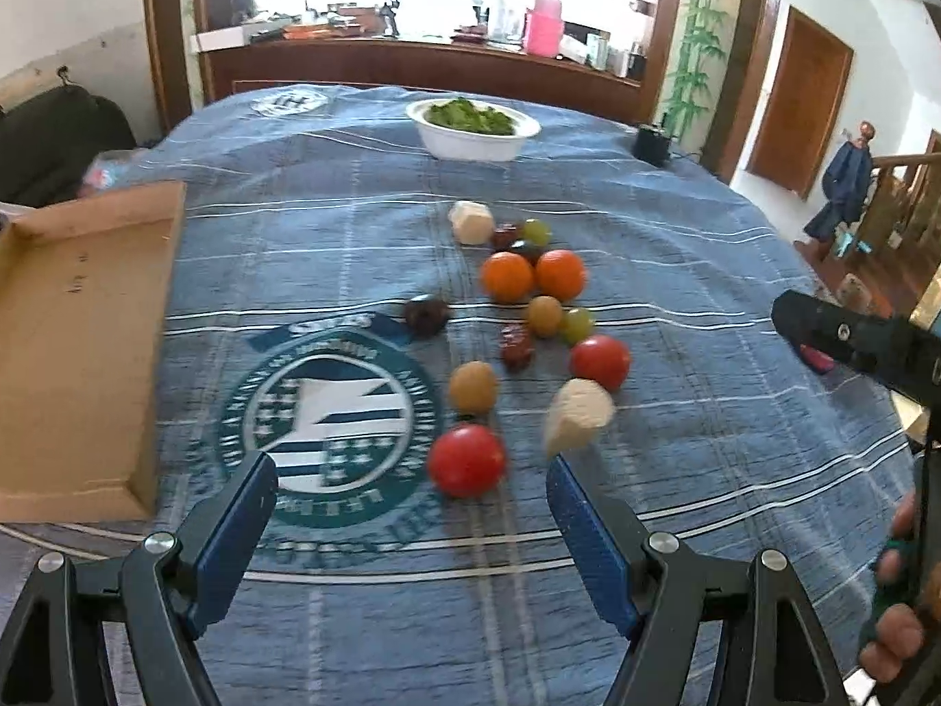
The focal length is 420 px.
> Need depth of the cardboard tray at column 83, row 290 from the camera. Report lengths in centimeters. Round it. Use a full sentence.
The range from the camera to the cardboard tray at column 83, row 290 is 26 centimeters.
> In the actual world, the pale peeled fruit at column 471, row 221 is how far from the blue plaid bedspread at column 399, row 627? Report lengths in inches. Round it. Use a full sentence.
The distance from the pale peeled fruit at column 471, row 221 to the blue plaid bedspread at column 399, row 627 is 11 inches.
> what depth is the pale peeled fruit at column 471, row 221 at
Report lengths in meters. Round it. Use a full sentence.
Looking through the camera, the pale peeled fruit at column 471, row 221 is about 0.31 meters away.
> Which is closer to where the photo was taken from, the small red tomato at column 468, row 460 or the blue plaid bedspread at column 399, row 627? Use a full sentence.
Looking at the small red tomato at column 468, row 460 and the blue plaid bedspread at column 399, row 627, what sits nearer the lens is the blue plaid bedspread.
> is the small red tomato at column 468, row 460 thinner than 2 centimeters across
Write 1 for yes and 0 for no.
0
